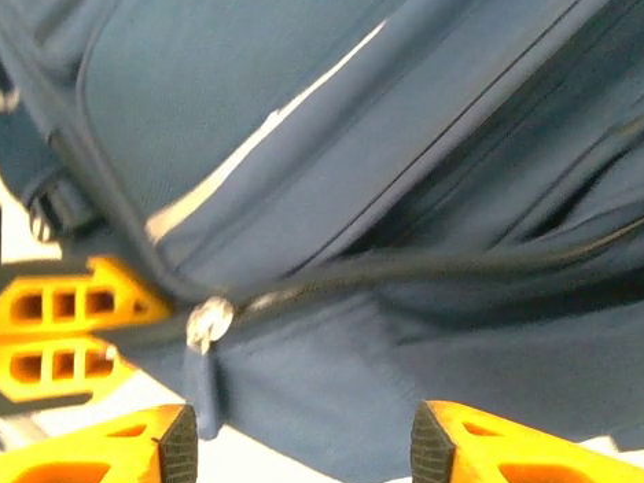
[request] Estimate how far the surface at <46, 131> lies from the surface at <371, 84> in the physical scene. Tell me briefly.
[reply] Straight line: 18.0cm.
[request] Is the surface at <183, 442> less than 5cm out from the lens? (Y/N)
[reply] N.
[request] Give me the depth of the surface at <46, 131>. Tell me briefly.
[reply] 26.0cm from the camera.
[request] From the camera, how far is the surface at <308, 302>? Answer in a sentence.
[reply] That's 16.3cm.
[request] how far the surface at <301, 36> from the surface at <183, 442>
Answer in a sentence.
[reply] They're about 14.0cm apart.
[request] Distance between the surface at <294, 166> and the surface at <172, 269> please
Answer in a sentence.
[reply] I'd say 6.4cm.
